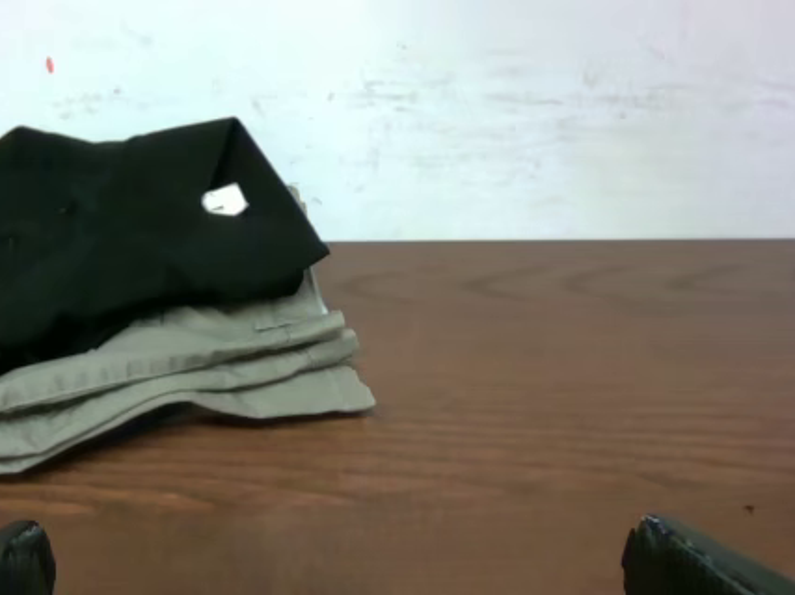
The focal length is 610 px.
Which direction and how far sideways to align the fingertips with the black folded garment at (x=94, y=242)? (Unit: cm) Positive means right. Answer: -13.7
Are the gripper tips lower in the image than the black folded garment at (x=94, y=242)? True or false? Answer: True
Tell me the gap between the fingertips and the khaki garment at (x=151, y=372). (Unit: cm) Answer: 25.2
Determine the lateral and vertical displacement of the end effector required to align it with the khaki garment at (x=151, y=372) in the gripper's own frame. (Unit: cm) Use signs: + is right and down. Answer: [-10.2, 8.9]
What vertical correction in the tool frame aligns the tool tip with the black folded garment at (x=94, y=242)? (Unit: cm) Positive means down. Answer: 2.8
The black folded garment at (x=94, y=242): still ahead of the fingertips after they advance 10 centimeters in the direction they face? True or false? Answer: True
